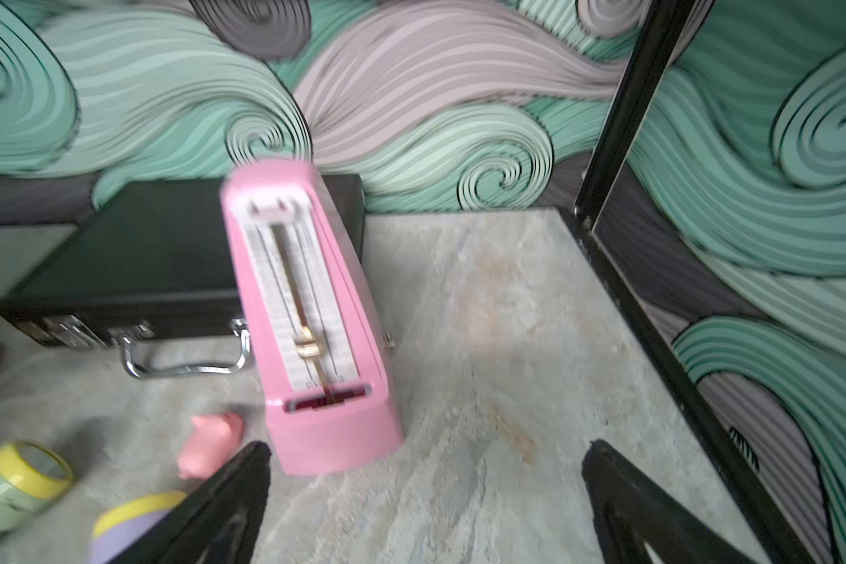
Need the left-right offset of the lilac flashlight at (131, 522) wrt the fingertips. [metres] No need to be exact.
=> 0.17 m to the left, approximately.
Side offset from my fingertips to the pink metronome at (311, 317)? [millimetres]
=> Something like 65 mm to the left.
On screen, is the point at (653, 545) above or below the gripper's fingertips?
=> In the camera image, the point at (653, 545) is below the gripper's fingertips.
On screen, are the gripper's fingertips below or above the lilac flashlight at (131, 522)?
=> The gripper's fingertips appear above the lilac flashlight at (131, 522) in the picture.
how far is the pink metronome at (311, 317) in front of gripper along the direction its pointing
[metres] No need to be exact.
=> Looks like 0.09 m.
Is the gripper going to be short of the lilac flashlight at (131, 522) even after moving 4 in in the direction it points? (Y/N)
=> N
